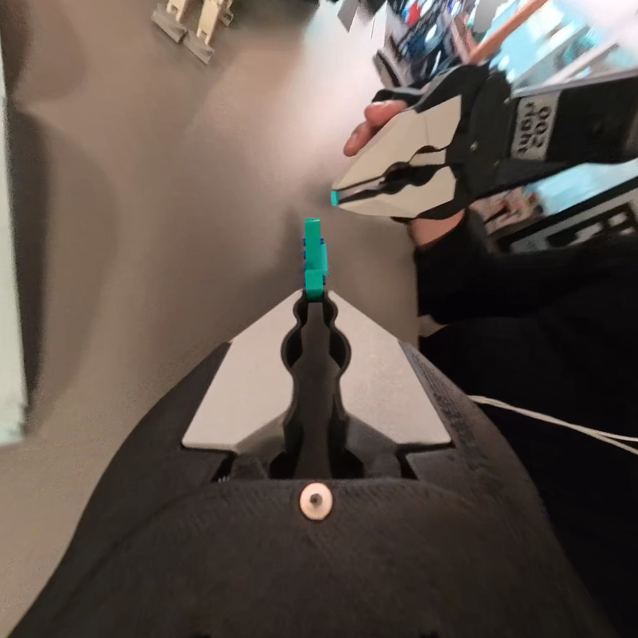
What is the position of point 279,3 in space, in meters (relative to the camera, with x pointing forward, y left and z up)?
(0.285, 0.042, 0.336)

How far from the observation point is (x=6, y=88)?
0.105 meters

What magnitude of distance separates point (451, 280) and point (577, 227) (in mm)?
564

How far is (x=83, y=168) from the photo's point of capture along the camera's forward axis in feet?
0.380

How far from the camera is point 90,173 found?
117 mm

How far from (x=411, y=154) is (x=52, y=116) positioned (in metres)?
0.179

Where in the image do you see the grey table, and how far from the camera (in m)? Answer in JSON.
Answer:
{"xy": [155, 207], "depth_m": 0.133}

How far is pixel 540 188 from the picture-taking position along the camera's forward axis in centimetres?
400.5

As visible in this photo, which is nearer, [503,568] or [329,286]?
[503,568]

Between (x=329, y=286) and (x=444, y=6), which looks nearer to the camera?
(x=329, y=286)

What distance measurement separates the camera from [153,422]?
68 millimetres

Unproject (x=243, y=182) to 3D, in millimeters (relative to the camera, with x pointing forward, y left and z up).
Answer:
(177, 50, 90)

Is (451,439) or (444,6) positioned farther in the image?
(444,6)

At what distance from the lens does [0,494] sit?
77 mm

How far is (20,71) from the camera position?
0.110m

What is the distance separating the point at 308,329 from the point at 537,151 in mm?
208

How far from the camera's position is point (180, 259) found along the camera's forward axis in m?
0.134

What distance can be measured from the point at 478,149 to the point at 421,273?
0.531 ft
